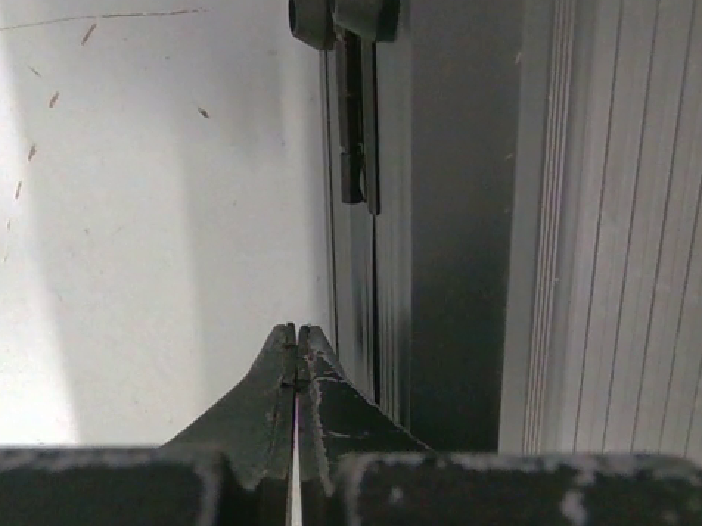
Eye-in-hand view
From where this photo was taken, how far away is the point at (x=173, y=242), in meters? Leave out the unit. 0.178
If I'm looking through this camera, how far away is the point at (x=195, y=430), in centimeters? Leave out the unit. 8.6
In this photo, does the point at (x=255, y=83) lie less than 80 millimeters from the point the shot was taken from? No
